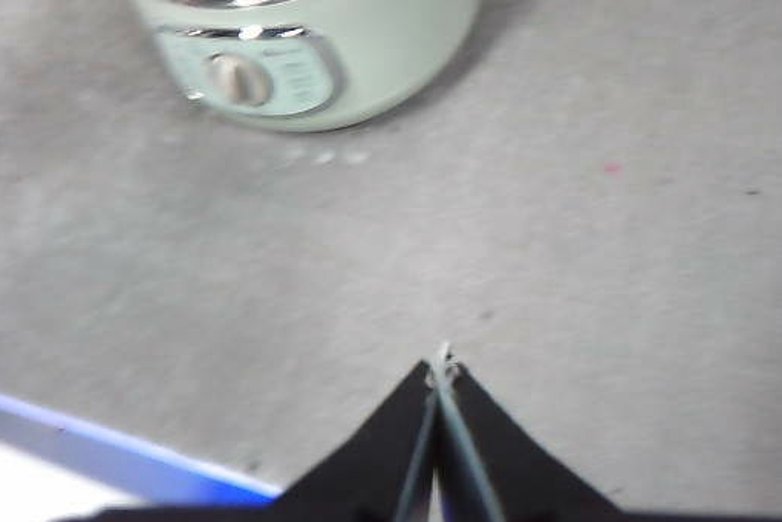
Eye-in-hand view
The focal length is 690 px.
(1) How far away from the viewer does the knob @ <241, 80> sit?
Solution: Roughly 43.0 cm.
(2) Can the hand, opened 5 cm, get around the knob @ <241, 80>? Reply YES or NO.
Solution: YES.
